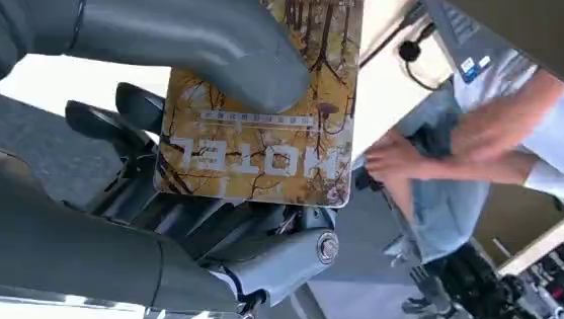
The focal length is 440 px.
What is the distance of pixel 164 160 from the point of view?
12.3 centimetres

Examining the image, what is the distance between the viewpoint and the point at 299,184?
0.118 metres

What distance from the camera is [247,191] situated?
120 millimetres

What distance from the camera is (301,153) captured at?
119 mm

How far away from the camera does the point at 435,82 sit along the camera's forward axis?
581mm

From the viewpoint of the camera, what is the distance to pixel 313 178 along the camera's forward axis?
11.8cm

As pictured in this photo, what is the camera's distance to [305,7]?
121 mm
